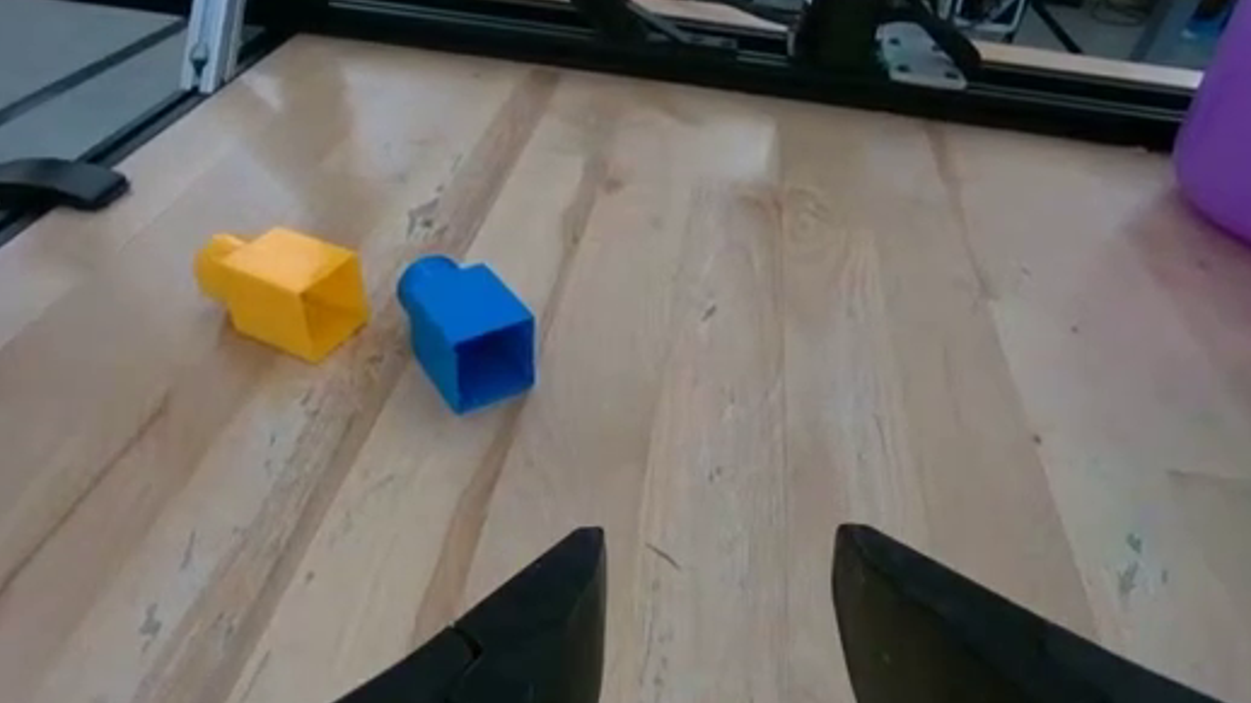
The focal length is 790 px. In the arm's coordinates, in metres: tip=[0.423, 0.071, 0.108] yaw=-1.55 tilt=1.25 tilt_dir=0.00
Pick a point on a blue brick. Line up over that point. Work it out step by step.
Blue brick: pixel (467, 337)
Spot straight below the gripper: below the picture
Error right in the picture ~ -0.064 m
Error up in the picture ~ 0.141 m
Picture right, in the arm's axes = (cos(yaw), sin(yaw)) = (cos(-1.55), sin(-1.55)) = (0.021, -1.000)
Picture up, in the arm's axes = (-sin(yaw), cos(yaw)) = (1.000, 0.021)
Move = error right * picture right + error up * picture up = -0.064 * (0.021, -1.000) + 0.141 * (1.000, 0.021) = (0.140, 0.067) m
Target = tip + move = (0.423, 0.071) + (0.140, 0.067) = (0.563, 0.138) m
Length of the move = sqrt(0.140**2 + 0.067**2) = 0.155 m
Lined up already (within 0.02 m)? 0.155 >= 0.02, so no
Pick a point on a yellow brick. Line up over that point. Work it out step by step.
Yellow brick: pixel (291, 291)
Spot straight below the gripper: below the picture
Error right in the picture ~ -0.127 m
Error up in the picture ~ 0.161 m
Picture right, in the arm's axes = (cos(yaw), sin(yaw)) = (cos(-1.55), sin(-1.55)) = (0.021, -1.000)
Picture up, in the arm's axes = (-sin(yaw), cos(yaw)) = (1.000, 0.021)
Move = error right * picture right + error up * picture up = -0.127 * (0.021, -1.000) + 0.161 * (1.000, 0.021) = (0.158, 0.130) m
Target = tip + move = (0.423, 0.071) + (0.158, 0.130) = (0.581, 0.201) m
Length of the move = sqrt(0.158**2 + 0.130**2) = 0.205 m
Lined up already (within 0.02 m)? 0.205 >= 0.02, so no
